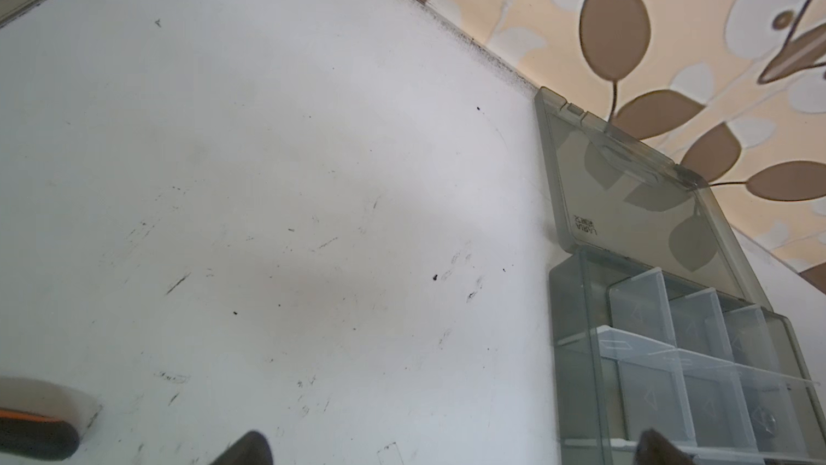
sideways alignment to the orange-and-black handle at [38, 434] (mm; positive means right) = -164
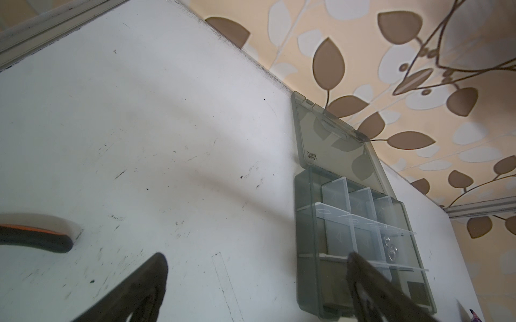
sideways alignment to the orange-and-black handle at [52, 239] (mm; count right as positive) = -172
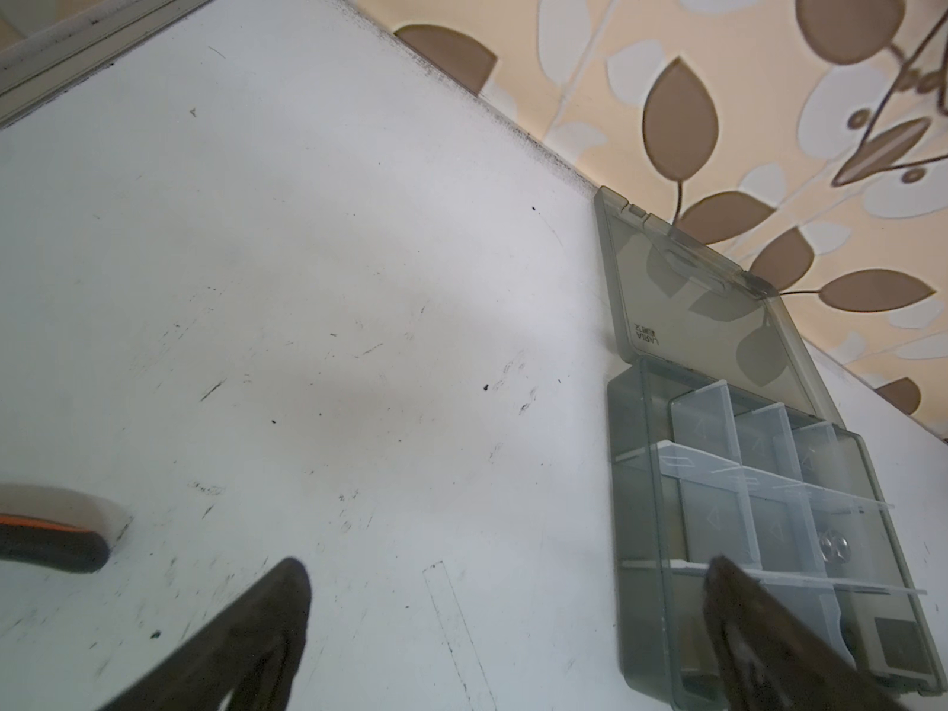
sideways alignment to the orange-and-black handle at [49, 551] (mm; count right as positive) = -167
